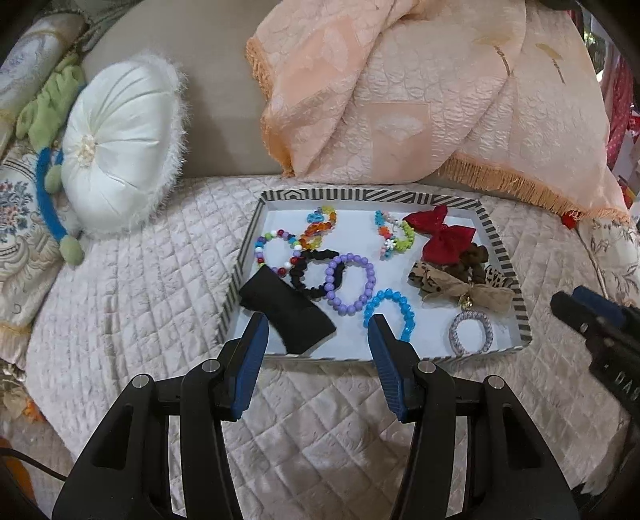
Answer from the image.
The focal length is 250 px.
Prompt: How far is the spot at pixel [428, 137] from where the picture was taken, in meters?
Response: 0.306 meters

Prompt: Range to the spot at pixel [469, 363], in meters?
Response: 0.206 meters

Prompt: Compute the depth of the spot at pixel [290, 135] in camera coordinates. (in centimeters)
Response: 35.5 centimeters

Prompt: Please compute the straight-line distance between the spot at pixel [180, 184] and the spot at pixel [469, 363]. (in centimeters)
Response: 60.1 centimeters

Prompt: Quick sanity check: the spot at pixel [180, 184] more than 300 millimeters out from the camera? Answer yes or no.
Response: Yes

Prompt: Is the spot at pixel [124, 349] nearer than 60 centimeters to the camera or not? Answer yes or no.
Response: Yes

